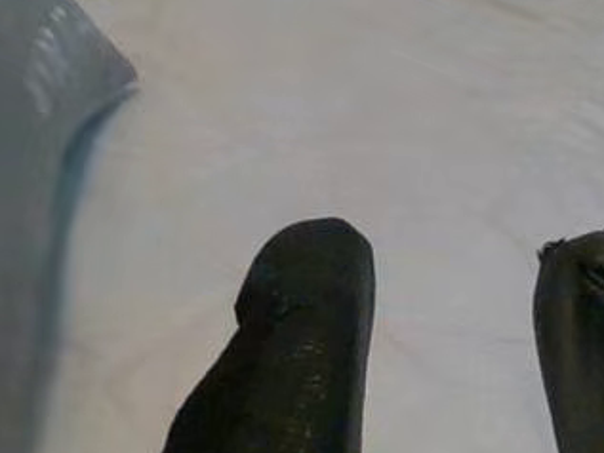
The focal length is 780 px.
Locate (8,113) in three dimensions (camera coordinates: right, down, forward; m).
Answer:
(-0.124, -0.048, 0.345)

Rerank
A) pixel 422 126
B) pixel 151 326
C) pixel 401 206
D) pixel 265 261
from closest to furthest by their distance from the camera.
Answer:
pixel 265 261, pixel 151 326, pixel 401 206, pixel 422 126

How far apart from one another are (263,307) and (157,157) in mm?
394

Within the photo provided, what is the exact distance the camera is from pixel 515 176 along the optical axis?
45.0cm

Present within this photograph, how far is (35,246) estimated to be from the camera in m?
0.342

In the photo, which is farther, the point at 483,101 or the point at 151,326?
the point at 483,101

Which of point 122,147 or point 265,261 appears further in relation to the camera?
point 122,147

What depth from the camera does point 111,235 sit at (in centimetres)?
40.8

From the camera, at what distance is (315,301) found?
77 mm

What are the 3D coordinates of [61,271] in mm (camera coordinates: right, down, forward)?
(-113, 21, 386)

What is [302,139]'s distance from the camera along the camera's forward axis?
0.475m

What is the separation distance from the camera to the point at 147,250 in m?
0.398

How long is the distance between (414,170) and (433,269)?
8.5 cm

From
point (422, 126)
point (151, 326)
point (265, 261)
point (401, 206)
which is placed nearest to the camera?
point (265, 261)

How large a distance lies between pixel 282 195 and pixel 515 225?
128 mm

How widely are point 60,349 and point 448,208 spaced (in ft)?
0.681

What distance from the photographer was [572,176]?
1.485 ft

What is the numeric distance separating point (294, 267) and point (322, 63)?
496 millimetres

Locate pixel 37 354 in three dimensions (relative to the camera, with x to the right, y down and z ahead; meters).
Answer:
(-0.110, 0.054, 0.343)

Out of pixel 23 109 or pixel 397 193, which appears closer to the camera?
pixel 23 109

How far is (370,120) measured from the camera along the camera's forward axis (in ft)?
1.635

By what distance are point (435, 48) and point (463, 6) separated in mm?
97

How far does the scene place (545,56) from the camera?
588mm
